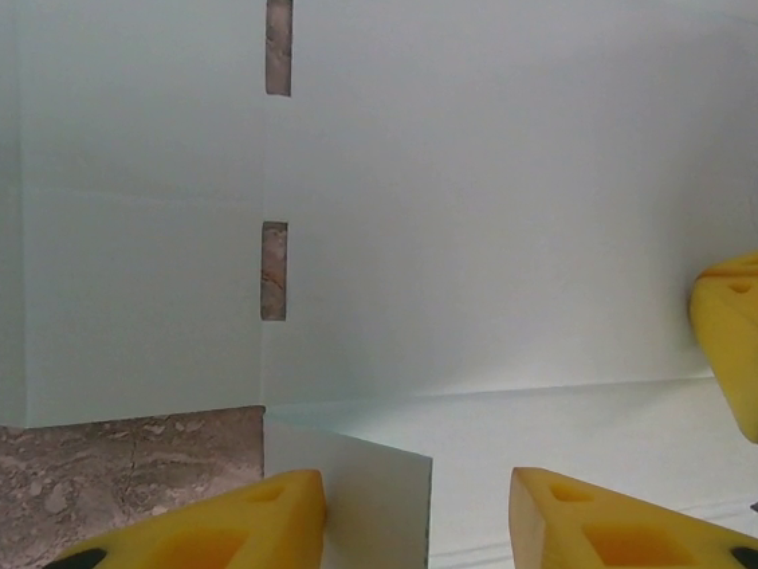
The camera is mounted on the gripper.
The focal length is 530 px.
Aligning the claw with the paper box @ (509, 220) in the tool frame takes 0.02 m right and 0.03 m up.
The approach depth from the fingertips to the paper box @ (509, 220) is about 0.05 m.
